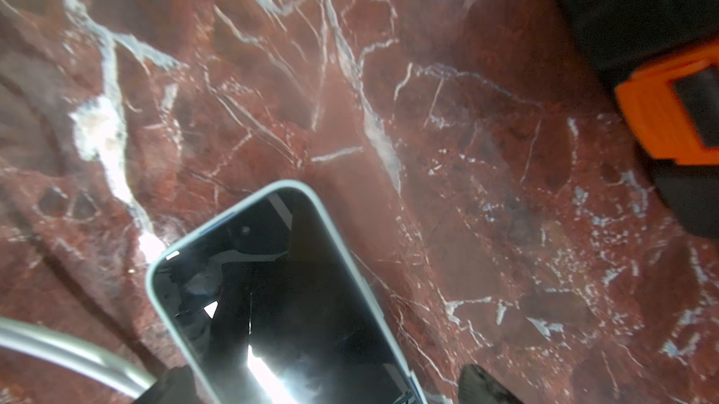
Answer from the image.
- Tool tip moves 0.04 m along its heading. Still short of the phone at x=267, y=307 afterwards? (yes/no)
= No
- Which side would I find the phone at x=267, y=307 on relative to my fingers, left or right?
= left
